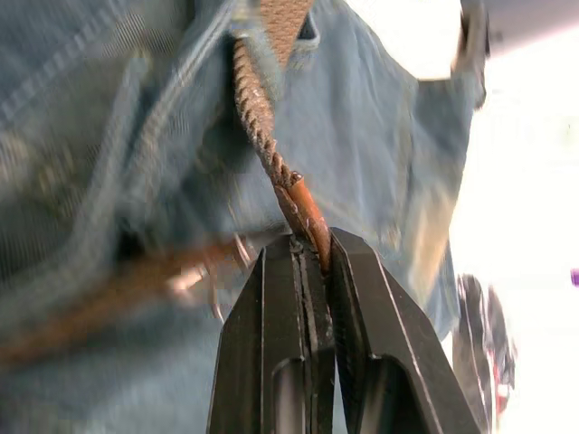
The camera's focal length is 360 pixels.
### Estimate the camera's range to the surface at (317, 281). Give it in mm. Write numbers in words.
seventy-one millimetres

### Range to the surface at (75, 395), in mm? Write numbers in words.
one hundred two millimetres

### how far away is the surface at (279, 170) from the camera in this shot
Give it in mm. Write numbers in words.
eighty-nine millimetres

